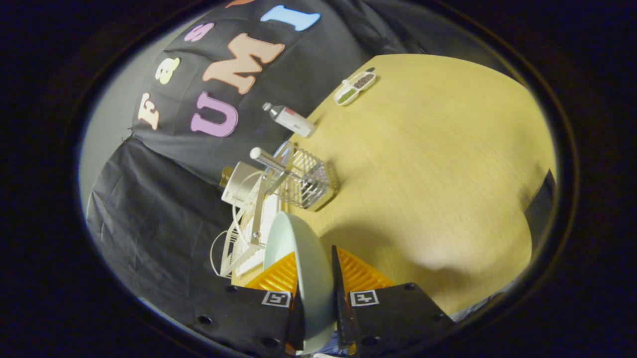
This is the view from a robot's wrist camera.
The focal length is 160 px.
Prompt: Tell me if pixel (312, 121) is beyond 10 inches from the camera.
Response: yes

Prompt: Is pixel (241, 160) or pixel (325, 242) the nearer one?
Response: pixel (325, 242)

Prompt: Distance to pixel (220, 179) exceeds distance to pixel (291, 105) by how much, in inches?
Response: 13.7 inches

